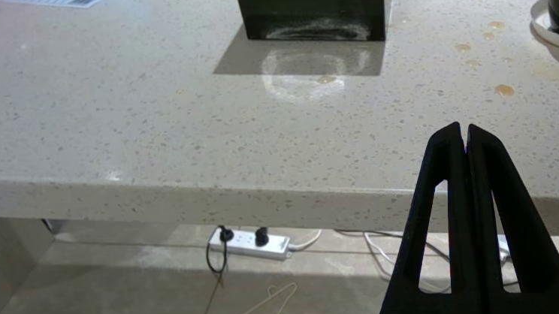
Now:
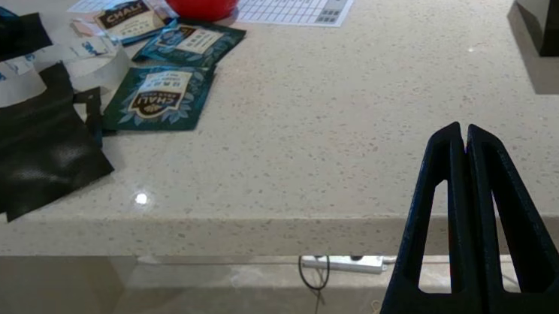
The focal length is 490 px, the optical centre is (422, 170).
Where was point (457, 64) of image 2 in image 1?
[165, 45]
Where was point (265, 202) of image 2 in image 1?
out of view
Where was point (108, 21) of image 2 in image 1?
out of view
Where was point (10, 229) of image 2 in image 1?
out of view
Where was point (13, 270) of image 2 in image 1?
out of view
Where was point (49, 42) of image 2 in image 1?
out of view
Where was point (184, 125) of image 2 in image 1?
out of view
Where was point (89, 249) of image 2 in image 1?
out of view
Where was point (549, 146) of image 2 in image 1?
[178, 121]
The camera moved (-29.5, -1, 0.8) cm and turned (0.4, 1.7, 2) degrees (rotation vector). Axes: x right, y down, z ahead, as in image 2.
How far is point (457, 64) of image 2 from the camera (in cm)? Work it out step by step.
Same point in image 1: (165, 45)
Lens distortion: small
Without the rotation = (165, 45) rotated by (-0.4, -1.7, -2) degrees = (142, 56)
Disparity in x = 142 − 457 = -315 px
Pixels from centre = 142 − 422 = -280 px
Depth = (focal length × move right − pixels from centre × move ahead) ÷ disparity = (490 × (-29.5) − (-280) × 0.8) ÷ (-315) = (-14455 − (-224)) ÷ (-315) = -14231 ÷ (-315) = 45.2 cm
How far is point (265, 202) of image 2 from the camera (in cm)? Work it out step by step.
Same point in image 1: out of view, so can't triangulate
Estimated depth ≈ 31.6 cm
